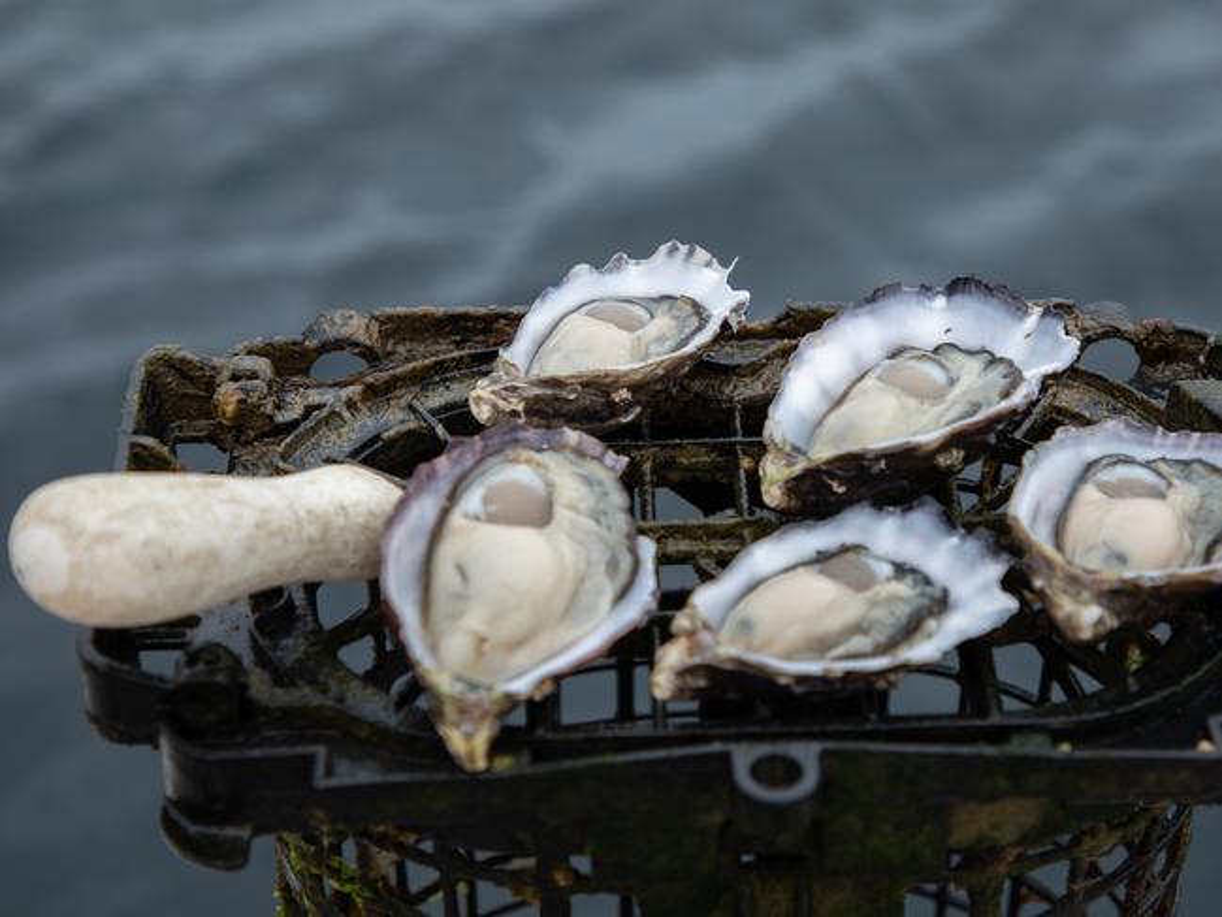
The pale wooden handle at (191, 541) has a width of 3.3 centimetres.
In this image, the depth of the oyster shell ruffled edge at (816, 539) is roughly 80.7 centimetres.
In real life, the oyster shell ruffled edge at (816, 539) is about 9.2 centimetres long.
